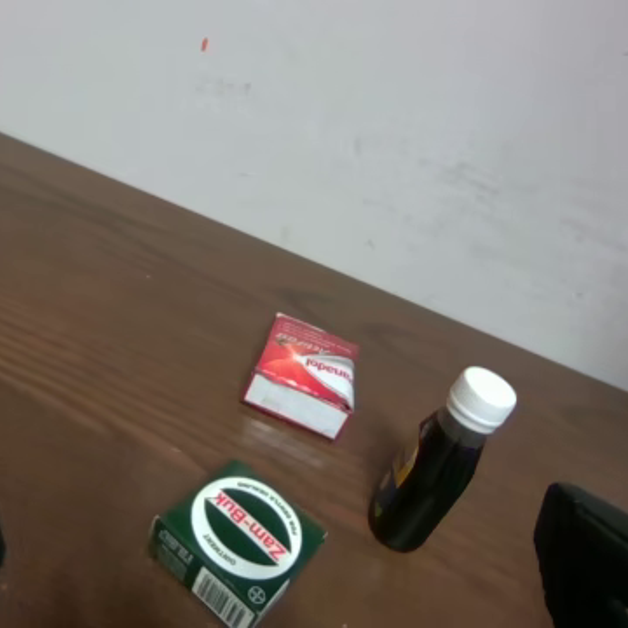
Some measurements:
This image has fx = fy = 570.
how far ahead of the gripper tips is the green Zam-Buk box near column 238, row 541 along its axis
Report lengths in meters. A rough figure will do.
0.12 m
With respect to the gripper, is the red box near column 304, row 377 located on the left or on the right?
right
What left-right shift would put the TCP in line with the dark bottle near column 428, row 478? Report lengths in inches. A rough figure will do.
right 4 in
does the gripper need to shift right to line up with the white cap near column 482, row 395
yep
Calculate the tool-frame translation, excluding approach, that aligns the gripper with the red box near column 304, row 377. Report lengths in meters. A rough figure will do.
right 0.03 m, down 0.13 m
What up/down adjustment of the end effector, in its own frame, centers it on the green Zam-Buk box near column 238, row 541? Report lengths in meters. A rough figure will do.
down 0.13 m
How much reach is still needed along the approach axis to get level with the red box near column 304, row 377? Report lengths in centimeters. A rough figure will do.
25 cm
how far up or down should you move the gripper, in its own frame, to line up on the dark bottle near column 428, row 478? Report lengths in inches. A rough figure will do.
down 5 in
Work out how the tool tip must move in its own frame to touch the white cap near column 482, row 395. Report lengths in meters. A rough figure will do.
right 0.11 m, down 0.08 m, forward 0.16 m
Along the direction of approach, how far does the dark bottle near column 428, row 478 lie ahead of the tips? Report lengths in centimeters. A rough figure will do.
16 cm
